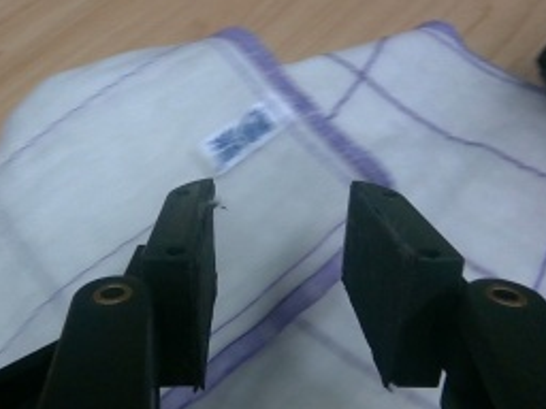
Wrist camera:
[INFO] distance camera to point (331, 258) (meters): 0.15
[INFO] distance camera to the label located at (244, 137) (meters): 0.17
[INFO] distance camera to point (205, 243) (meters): 0.09
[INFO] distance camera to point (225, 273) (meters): 0.15
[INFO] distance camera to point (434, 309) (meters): 0.07
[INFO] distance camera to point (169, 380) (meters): 0.08
